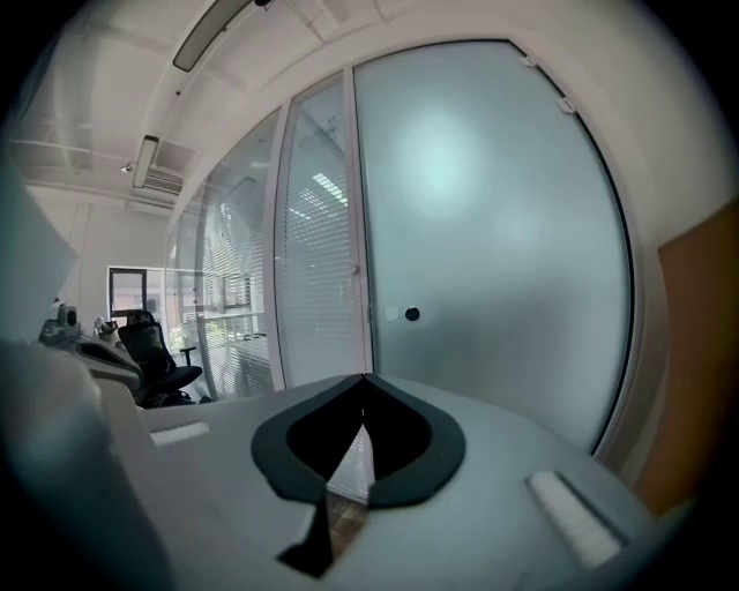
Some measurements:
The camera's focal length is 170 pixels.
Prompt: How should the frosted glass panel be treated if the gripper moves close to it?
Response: Gently, without knocking it

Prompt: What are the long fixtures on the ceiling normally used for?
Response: Lighting the room

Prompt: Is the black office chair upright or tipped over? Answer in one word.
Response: Upright

Prompt: When you look at this photo, can you tell me which of the two, the point seen at 495,255 or pixel 430,146, is positioned farther away from the camera that took it?
Response: Pixel 430,146 is the more distant one.

